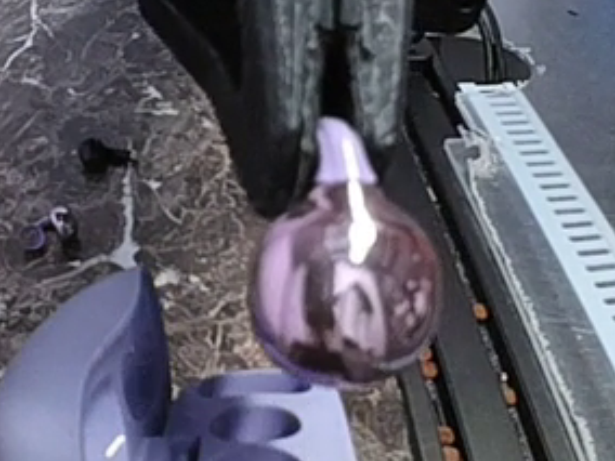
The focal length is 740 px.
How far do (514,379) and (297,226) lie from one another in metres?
0.244

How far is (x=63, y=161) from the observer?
0.402 m

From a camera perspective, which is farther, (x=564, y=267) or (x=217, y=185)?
(x=217, y=185)

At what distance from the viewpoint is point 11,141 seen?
1.368ft

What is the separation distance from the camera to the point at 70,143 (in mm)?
418

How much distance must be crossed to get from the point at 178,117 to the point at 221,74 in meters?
0.352

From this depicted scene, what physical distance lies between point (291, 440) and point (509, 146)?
1.137 feet

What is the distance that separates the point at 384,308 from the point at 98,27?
540 mm

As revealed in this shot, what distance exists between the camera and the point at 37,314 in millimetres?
307

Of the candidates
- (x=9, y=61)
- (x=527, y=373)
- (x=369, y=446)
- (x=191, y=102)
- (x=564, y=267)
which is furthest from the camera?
(x=9, y=61)

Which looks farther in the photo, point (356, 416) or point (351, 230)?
point (356, 416)

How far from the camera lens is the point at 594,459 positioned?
0.248m

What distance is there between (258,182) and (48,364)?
3.1cm

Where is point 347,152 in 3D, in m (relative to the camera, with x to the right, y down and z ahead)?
(0.004, -0.008, 0.072)

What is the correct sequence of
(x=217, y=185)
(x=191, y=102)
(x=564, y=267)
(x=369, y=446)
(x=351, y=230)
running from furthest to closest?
(x=191, y=102) > (x=217, y=185) > (x=564, y=267) > (x=369, y=446) > (x=351, y=230)

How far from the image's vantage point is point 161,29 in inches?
4.85

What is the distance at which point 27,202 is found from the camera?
372 millimetres

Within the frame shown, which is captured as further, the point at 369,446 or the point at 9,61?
the point at 9,61

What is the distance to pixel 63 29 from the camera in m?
0.550

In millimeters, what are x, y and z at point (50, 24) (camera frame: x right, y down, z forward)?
(-207, -165, 559)

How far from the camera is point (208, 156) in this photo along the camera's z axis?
406 mm

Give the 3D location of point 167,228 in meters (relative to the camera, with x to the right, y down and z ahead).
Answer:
(-0.068, -0.001, 0.358)
